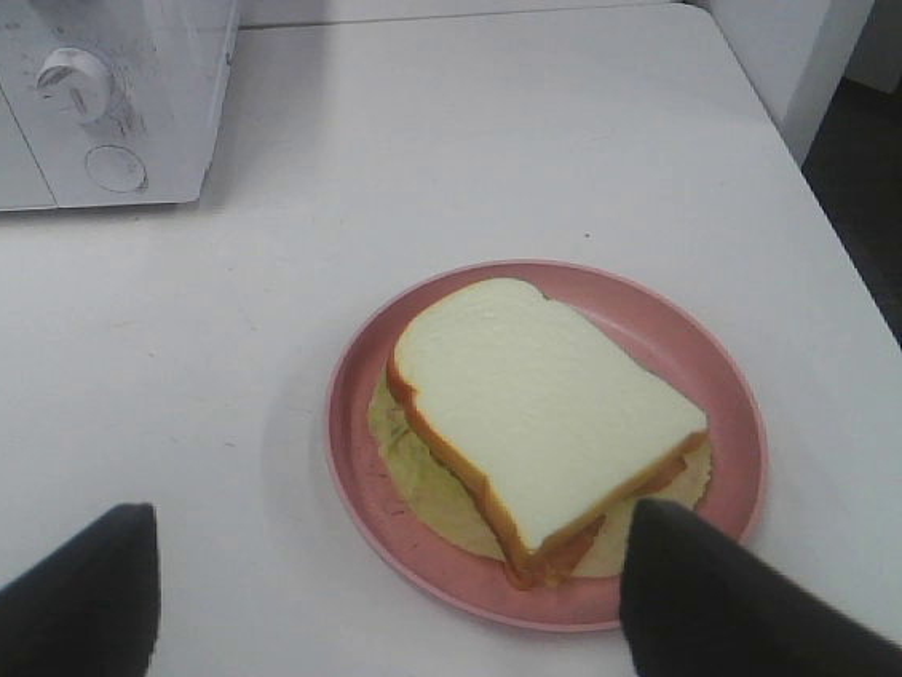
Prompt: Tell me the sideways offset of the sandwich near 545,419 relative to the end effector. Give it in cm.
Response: 7.5 centimetres right

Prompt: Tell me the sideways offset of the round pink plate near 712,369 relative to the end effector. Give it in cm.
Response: 17.0 centimetres right

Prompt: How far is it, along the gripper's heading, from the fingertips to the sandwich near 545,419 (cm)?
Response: 22.3 centimetres

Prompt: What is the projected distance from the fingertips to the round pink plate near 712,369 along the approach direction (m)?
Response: 0.273 metres

